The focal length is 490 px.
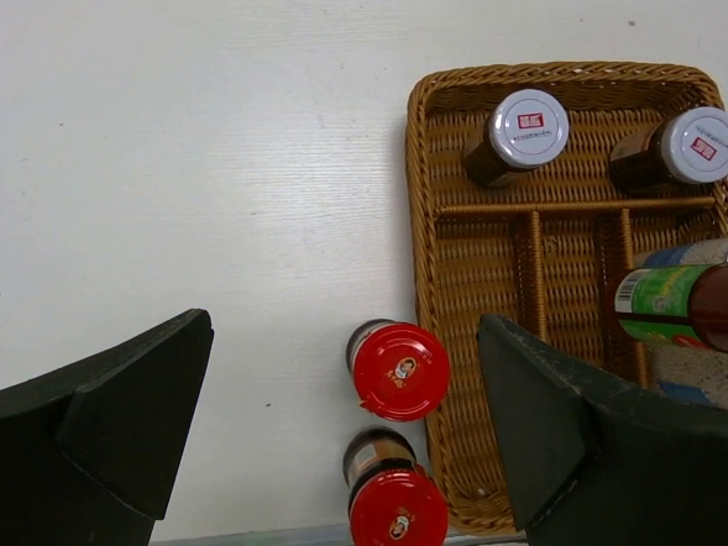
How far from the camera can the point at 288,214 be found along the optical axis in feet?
1.516

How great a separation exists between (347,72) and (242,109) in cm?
11.0

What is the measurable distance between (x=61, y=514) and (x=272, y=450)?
0.390 meters

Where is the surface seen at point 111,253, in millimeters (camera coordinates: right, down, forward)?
(-234, -18, 446)

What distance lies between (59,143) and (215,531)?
0.388 m

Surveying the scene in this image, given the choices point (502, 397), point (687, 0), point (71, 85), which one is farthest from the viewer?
point (687, 0)

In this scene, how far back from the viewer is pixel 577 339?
0.472 meters

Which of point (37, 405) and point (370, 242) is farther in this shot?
point (370, 242)

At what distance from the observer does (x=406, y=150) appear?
439mm

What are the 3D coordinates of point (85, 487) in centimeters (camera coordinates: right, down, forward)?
(-4.9, 3.8, 8.5)

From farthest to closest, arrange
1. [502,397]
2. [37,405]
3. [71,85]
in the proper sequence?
[71,85], [502,397], [37,405]

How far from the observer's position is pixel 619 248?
1.447ft

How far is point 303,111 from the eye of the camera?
47.0 centimetres

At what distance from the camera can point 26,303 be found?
0.437m

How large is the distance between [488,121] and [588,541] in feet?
1.166

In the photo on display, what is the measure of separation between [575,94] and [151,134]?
0.406 metres

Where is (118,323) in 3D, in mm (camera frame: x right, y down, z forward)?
(-227, 46, 443)

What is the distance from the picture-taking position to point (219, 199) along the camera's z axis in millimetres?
458

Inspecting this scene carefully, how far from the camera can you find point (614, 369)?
1.504 feet

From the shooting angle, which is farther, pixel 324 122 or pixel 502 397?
pixel 324 122

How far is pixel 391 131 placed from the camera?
0.477 meters

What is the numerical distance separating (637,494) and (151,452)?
9.8cm

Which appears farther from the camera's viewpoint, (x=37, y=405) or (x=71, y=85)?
(x=71, y=85)
